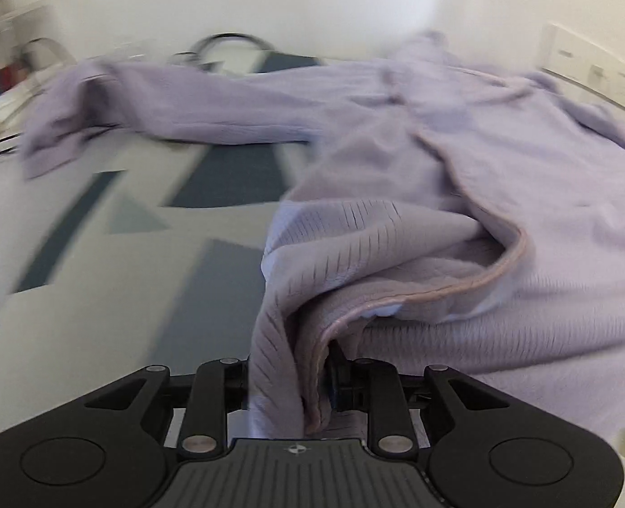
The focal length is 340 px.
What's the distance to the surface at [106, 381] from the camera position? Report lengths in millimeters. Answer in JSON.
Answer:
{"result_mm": 154}
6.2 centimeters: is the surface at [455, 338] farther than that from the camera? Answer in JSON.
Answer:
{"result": true}
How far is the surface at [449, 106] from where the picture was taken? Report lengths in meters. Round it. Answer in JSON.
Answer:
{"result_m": 0.31}
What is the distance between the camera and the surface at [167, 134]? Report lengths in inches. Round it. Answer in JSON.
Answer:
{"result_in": 12}
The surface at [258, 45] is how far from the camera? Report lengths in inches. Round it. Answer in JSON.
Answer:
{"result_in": 19}
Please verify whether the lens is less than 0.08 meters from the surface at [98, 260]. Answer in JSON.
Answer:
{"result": false}
